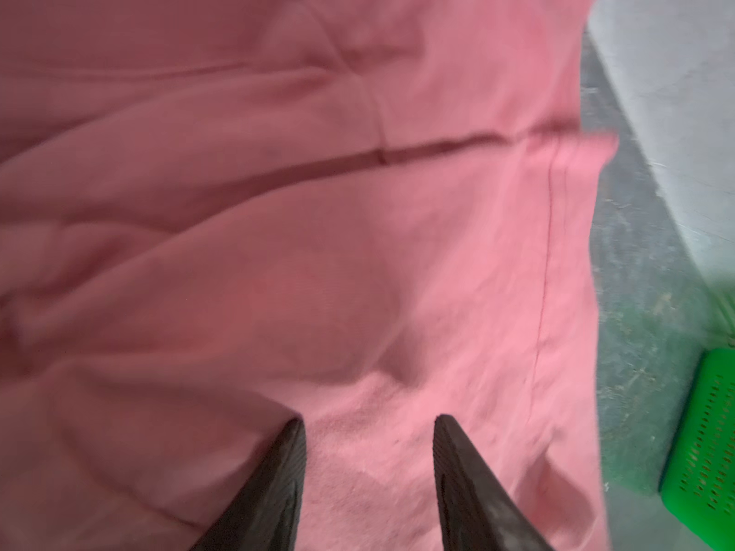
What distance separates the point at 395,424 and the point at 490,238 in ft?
0.241

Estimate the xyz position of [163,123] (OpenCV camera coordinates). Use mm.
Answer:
(-44, -31, 66)

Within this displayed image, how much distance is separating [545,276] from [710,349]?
45.0cm

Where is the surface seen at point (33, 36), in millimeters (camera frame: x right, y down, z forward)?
(-59, -40, 53)

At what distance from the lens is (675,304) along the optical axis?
28.1 centimetres

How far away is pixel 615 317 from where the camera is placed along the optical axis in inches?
8.21

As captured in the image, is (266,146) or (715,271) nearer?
(266,146)

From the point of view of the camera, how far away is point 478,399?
0.439 ft

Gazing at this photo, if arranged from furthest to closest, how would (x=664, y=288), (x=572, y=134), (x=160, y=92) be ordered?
(x=664, y=288), (x=572, y=134), (x=160, y=92)

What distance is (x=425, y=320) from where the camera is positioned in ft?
0.358

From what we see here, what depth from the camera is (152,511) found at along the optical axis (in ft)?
0.277

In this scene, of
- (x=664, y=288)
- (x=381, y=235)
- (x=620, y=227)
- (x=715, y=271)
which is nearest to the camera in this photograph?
(x=381, y=235)

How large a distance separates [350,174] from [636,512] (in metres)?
0.491

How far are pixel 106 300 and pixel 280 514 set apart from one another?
0.062m

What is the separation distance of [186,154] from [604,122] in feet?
0.613

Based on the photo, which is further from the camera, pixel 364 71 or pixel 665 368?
pixel 665 368

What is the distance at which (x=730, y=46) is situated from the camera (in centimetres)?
14.3

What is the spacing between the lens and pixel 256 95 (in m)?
0.072

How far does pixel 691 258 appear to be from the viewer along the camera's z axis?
0.283 meters

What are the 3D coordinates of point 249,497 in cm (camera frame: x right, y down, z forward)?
(-2.5, 4.3, 6.6)

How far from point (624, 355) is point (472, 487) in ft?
0.787

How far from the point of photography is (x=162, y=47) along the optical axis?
6.2 centimetres
